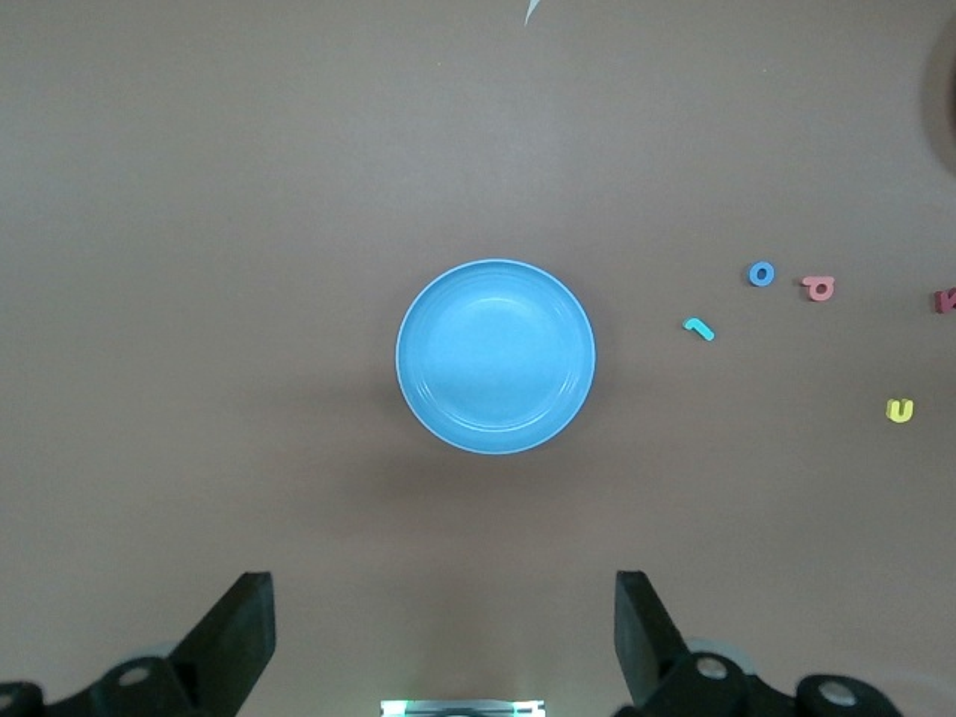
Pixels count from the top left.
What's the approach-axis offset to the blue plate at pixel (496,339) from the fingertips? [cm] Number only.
43.1

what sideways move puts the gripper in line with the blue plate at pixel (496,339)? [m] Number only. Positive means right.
+0.024

